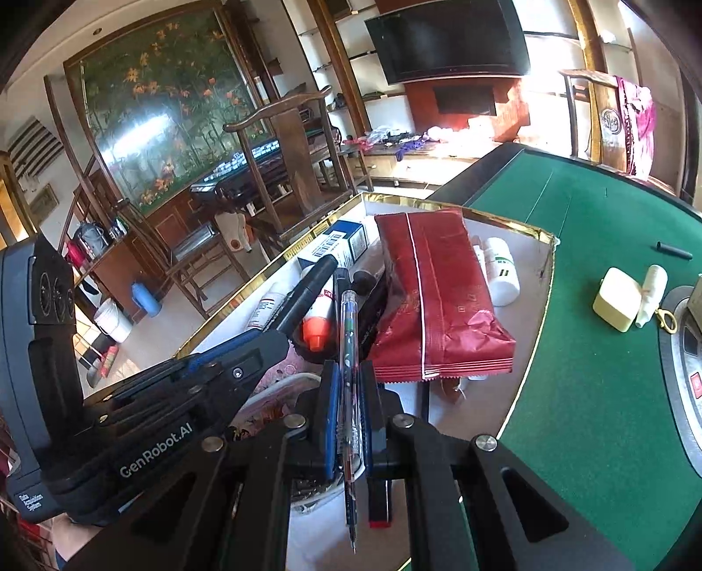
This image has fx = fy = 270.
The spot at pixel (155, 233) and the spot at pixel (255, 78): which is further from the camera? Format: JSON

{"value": "spot at pixel (255, 78)"}

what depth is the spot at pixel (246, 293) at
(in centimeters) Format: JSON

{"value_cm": 24.0}

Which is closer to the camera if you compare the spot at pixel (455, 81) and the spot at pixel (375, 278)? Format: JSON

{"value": "spot at pixel (375, 278)"}

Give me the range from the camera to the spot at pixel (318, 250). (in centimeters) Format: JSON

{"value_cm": 25.5}

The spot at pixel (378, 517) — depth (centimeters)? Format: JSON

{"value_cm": 11.2}

